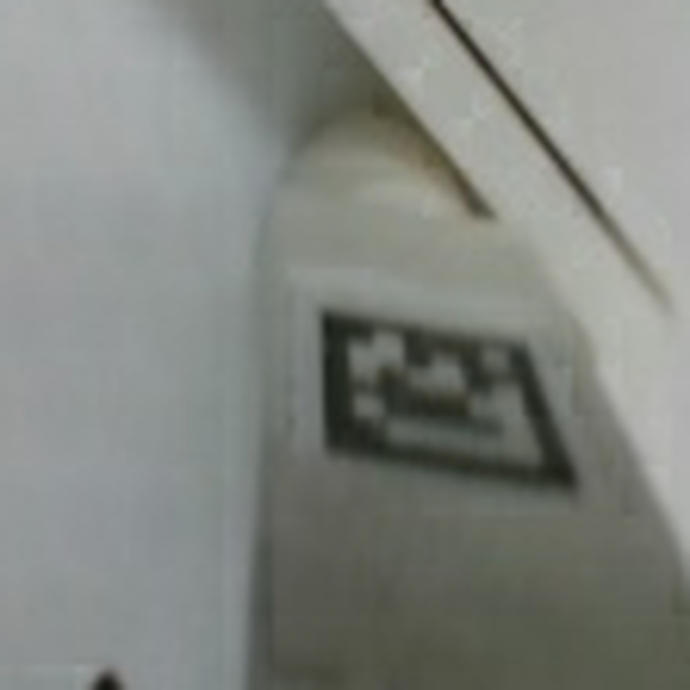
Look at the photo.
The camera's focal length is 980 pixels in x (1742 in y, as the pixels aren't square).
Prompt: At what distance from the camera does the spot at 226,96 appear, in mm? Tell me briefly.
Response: Somewhere near 139 millimetres.

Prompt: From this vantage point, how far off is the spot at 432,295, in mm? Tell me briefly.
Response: Close to 95 millimetres.

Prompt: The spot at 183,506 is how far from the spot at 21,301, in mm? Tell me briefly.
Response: Roughly 29 millimetres.

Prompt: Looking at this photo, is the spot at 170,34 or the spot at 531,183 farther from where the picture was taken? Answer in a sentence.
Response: The spot at 170,34 lies farther out.

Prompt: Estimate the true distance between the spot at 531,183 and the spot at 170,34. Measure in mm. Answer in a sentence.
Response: That's roughly 53 millimetres.

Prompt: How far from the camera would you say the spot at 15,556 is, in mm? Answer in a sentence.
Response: I'd estimate 150 millimetres.

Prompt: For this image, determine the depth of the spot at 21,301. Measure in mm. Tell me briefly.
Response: About 143 millimetres from the camera.

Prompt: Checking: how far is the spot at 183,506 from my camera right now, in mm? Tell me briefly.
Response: Close to 150 millimetres.

